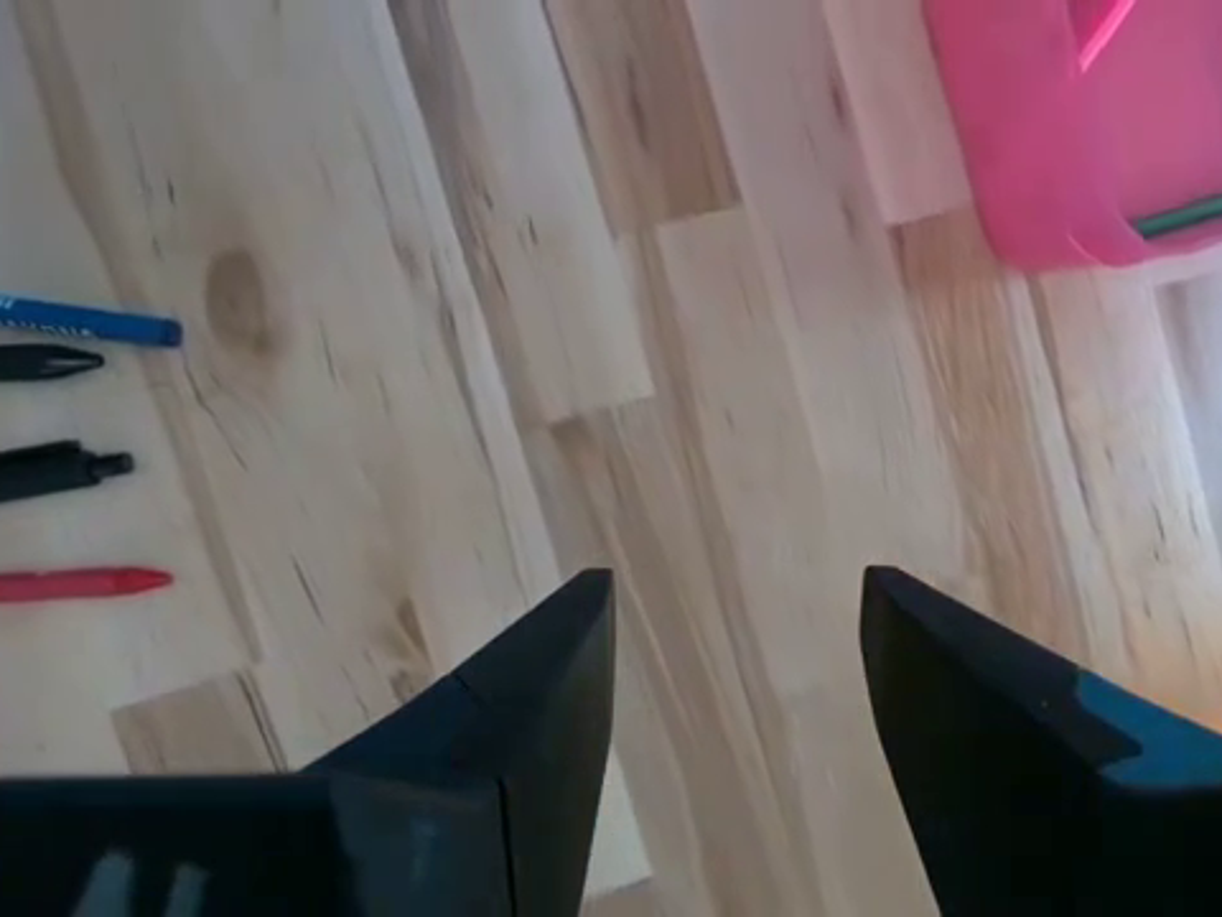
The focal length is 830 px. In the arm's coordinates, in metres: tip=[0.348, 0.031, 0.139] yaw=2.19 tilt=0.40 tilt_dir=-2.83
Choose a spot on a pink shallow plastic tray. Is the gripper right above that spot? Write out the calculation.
Pink shallow plastic tray: pixel (1215, 115)
Going straight down, the gripper lands at: (641, 532)
Offset right in the image ≈ 0.202 m
Offset up in the image ≈ 0.145 m
Image right, in the arm's axes = (cos(yaw), sin(yaw)) = (cos(2.19), sin(2.19)) = (-0.580, 0.814)
Image up, in the arm's axes = (-sin(yaw), cos(yaw)) = (-0.814, -0.580)
Move = offset right · image right + offset up · image up = 0.202 · (-0.580, 0.814) + 0.145 · (-0.814, -0.580) = (-0.235, 0.080) m
New position = tip + move = (0.348, 0.031) + (-0.235, 0.080) = (0.113, 0.111) m
Distance to move = √((-0.235)² + 0.080²) = 0.248 m
Lined up (within 0.02 m)? 0.248 ≥ 0.02, so no
